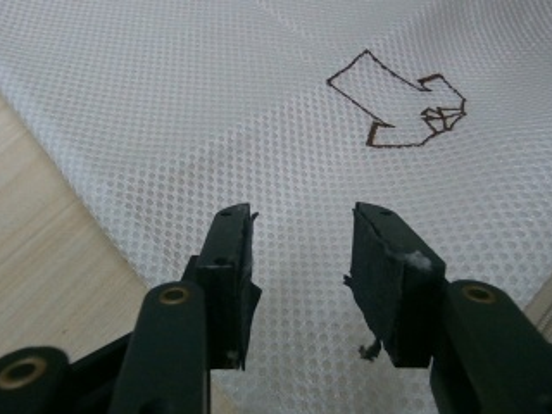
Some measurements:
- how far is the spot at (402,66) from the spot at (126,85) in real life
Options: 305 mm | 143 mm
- 143 mm
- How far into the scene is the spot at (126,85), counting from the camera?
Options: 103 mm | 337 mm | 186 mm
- 186 mm
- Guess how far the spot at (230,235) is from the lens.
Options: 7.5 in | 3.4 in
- 3.4 in
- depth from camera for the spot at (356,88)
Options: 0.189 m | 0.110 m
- 0.189 m
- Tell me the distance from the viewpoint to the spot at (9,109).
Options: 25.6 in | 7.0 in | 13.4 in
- 7.0 in
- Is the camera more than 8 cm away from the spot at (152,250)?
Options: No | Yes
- Yes
